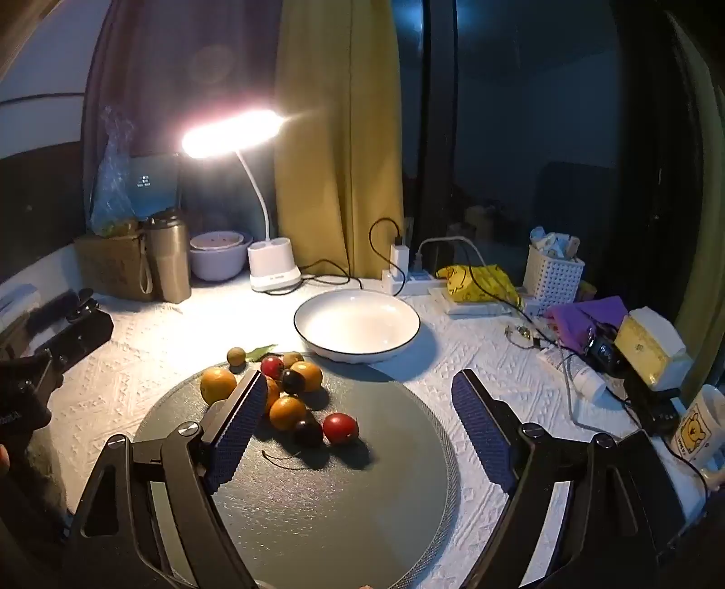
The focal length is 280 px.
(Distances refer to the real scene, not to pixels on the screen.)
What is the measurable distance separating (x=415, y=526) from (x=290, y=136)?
1.908 ft

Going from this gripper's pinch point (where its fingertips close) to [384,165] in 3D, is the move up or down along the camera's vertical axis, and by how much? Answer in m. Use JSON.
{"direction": "up", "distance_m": 0.270}

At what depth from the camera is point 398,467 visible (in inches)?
8.26

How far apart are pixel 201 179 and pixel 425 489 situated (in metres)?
0.703

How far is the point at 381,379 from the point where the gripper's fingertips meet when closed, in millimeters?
197

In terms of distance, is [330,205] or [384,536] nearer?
[384,536]

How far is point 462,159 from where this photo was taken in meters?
0.521

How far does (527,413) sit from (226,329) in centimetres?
42.3

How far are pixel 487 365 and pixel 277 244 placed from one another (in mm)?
454

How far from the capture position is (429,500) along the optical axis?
17.7 cm

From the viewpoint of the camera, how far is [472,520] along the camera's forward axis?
157 mm

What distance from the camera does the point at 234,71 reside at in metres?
0.403

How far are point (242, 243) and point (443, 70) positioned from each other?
1.859ft

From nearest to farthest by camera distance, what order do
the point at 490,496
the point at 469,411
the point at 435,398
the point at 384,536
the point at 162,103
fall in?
the point at 469,411
the point at 384,536
the point at 490,496
the point at 435,398
the point at 162,103

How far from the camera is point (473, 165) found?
52.8 cm

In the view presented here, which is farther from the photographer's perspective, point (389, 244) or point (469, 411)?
point (389, 244)

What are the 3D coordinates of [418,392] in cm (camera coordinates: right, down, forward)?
(6.7, 10.9, 30.0)

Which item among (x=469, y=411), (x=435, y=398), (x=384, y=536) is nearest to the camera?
(x=469, y=411)

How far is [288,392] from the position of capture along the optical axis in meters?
0.252

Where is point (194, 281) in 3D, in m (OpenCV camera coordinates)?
(-0.357, -0.032, 0.531)

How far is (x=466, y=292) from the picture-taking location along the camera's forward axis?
44.6cm

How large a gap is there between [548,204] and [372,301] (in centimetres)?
53.1

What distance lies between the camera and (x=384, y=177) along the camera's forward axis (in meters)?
0.474

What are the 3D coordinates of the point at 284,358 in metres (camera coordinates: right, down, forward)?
(-0.087, 0.072, 0.310)

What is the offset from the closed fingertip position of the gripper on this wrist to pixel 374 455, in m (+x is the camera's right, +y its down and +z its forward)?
(0.012, 0.105, 0.092)

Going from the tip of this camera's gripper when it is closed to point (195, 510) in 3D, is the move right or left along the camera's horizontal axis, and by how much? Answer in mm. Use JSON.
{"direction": "left", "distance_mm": 37}

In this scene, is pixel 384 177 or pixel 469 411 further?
pixel 384 177
